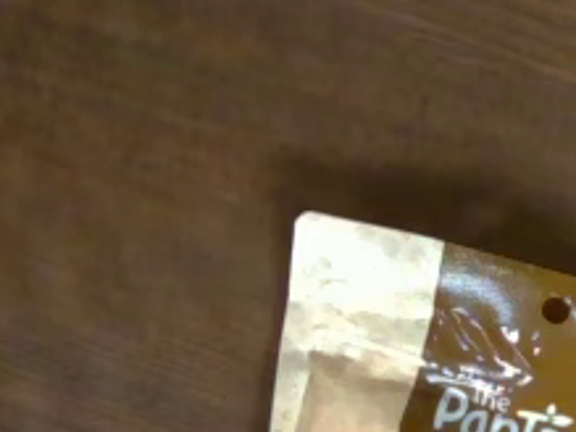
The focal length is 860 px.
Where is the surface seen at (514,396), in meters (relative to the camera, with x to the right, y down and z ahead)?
(0.065, 0.052, 0.237)

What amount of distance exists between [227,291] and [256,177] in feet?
0.12

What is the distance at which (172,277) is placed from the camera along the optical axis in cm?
28.1

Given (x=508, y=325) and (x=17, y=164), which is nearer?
(x=508, y=325)

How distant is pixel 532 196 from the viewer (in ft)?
0.88

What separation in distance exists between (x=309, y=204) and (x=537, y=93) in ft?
0.27

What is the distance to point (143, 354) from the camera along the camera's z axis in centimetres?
27.9

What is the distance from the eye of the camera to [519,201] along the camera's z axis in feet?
0.88

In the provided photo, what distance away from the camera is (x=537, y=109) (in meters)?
0.27

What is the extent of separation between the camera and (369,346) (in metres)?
0.26

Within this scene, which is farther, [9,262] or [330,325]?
[9,262]

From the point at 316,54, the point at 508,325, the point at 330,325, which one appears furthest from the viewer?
the point at 316,54

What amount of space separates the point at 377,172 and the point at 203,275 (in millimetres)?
65

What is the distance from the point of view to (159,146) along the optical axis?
28.8cm

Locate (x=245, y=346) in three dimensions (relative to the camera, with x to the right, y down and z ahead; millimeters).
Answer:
(-13, 42, 275)

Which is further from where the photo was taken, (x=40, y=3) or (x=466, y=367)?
(x=40, y=3)

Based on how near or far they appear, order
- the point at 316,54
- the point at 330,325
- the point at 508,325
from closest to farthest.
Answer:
1. the point at 508,325
2. the point at 330,325
3. the point at 316,54

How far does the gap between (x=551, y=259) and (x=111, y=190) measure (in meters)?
0.14

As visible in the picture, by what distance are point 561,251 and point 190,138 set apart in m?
0.12

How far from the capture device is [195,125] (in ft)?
0.94

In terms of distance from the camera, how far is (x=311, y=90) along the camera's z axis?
0.28m

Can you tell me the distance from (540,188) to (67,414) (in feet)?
0.55

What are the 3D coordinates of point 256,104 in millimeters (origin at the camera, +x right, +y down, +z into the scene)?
(-9, -35, 285)
